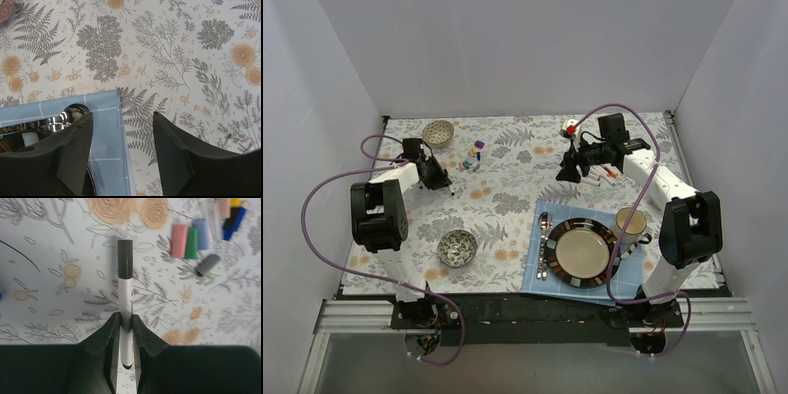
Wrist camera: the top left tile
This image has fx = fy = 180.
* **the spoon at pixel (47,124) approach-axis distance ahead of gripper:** 3 inches
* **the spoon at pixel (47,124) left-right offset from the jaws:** 5 inches to the left
